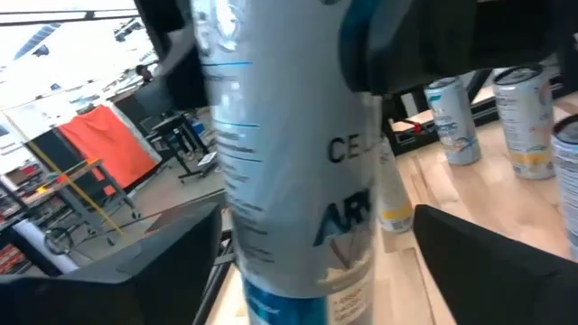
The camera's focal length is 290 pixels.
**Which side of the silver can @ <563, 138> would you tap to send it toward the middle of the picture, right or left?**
Right.

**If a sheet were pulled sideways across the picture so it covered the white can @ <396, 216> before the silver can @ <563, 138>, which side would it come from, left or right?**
Left.

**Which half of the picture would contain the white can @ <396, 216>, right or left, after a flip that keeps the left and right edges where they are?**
Right.

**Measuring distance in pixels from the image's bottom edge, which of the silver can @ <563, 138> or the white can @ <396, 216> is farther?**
The silver can.

